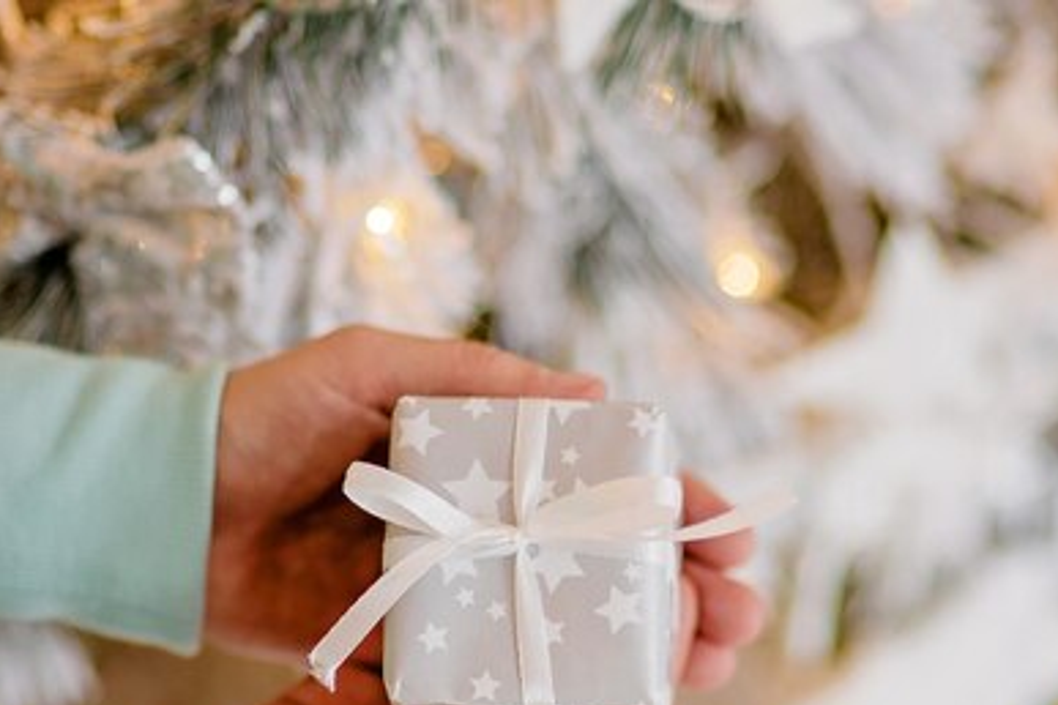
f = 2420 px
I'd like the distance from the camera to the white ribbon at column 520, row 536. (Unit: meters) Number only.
0.529

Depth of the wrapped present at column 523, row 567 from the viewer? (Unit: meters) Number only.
0.528

